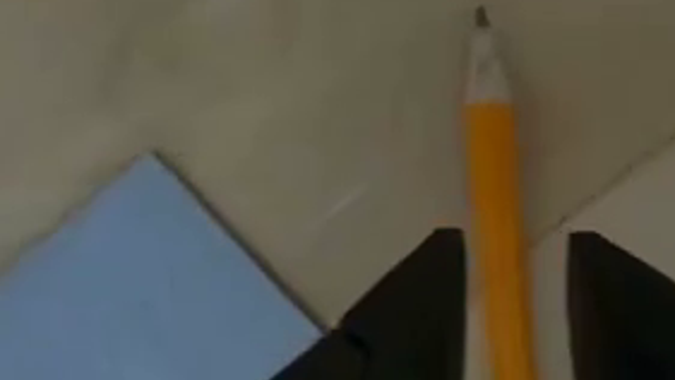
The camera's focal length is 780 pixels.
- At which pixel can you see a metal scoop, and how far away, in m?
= no metal scoop visible
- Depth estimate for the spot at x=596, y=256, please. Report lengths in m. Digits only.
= 0.091
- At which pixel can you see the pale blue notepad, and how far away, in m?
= x=138, y=299, 0.137 metres
